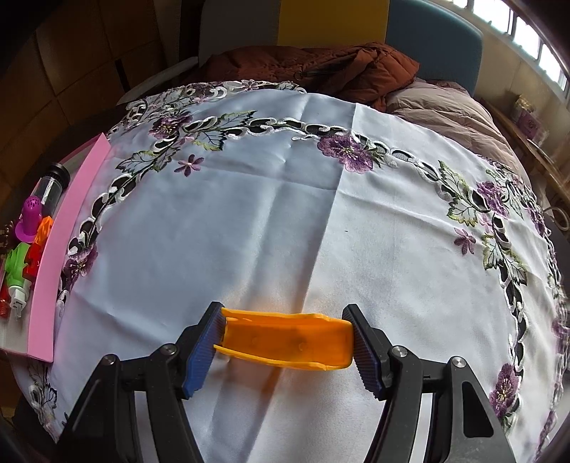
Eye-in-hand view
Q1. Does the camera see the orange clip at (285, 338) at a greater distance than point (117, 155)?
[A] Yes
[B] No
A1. B

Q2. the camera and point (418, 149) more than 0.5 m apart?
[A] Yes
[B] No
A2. B

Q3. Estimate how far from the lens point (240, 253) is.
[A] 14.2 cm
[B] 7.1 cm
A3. A

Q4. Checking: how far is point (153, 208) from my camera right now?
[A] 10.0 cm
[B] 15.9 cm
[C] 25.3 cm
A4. B

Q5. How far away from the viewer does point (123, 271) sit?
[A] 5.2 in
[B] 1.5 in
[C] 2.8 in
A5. A

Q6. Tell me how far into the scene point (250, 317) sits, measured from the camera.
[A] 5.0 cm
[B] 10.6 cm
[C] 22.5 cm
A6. B

